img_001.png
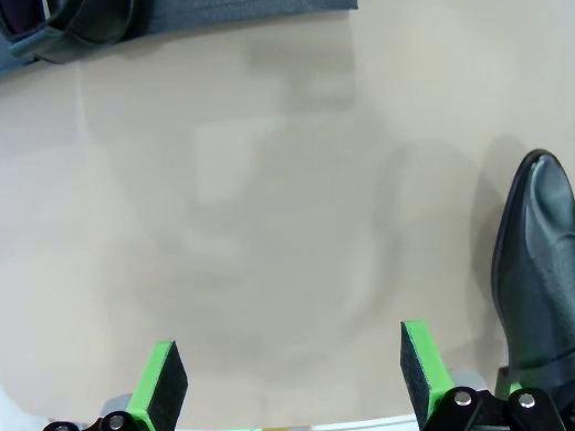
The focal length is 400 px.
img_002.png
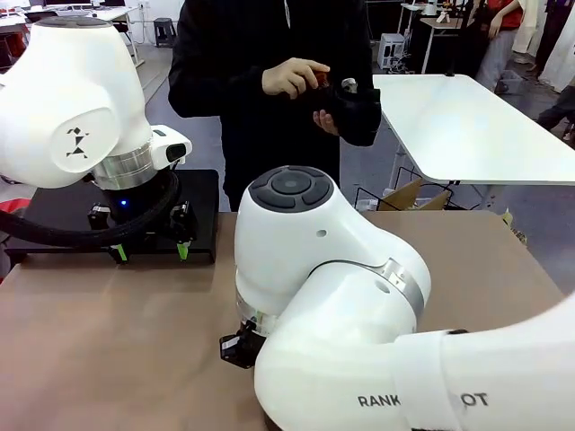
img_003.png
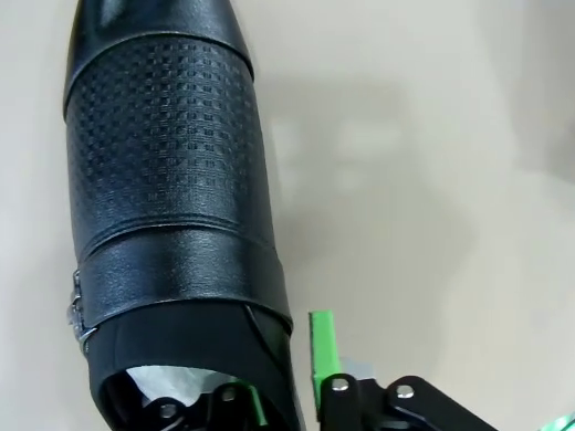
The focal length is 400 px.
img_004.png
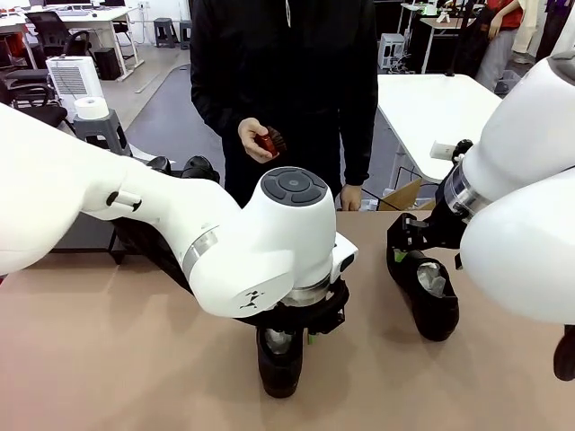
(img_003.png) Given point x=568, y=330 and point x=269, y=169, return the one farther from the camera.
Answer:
point x=568, y=330
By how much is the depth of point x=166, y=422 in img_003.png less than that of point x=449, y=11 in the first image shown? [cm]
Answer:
18
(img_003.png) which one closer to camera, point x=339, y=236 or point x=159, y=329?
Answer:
point x=159, y=329
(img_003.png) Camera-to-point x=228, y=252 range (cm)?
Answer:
12
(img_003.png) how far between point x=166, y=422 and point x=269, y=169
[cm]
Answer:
12
